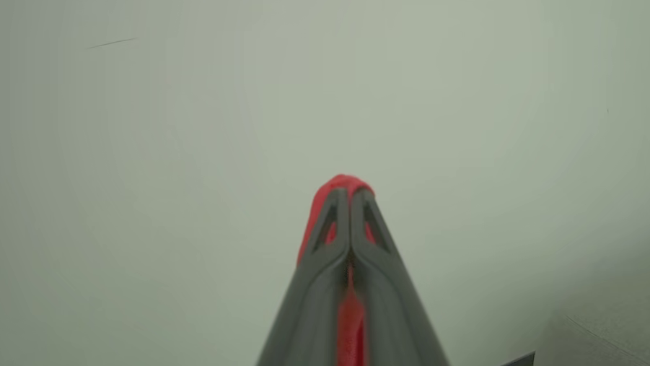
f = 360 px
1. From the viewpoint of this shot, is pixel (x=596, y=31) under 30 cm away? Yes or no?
No
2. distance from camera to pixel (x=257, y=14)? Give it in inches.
23.3 in
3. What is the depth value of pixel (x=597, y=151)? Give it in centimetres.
79.1 cm
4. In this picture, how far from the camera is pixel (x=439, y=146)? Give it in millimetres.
705 mm
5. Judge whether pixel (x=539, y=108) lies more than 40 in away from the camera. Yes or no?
No
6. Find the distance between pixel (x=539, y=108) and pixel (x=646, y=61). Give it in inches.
14.2 in
